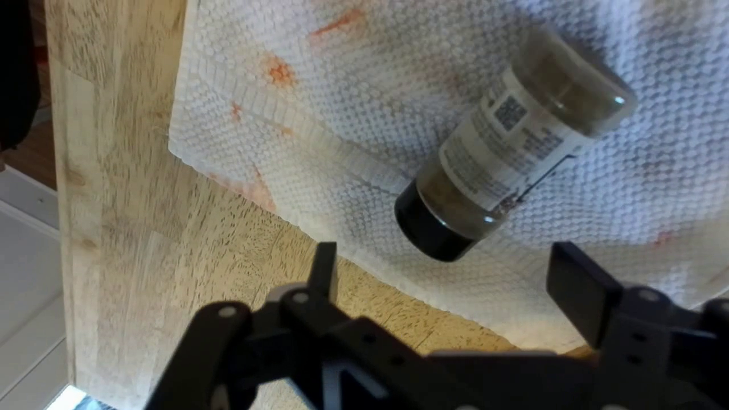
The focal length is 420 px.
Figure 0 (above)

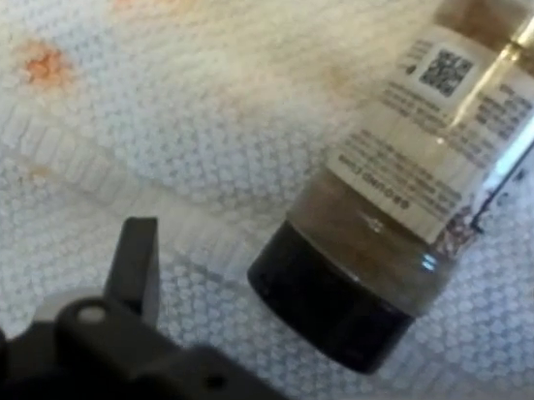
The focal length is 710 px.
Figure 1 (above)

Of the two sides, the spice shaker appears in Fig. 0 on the right.
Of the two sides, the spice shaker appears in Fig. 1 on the right.
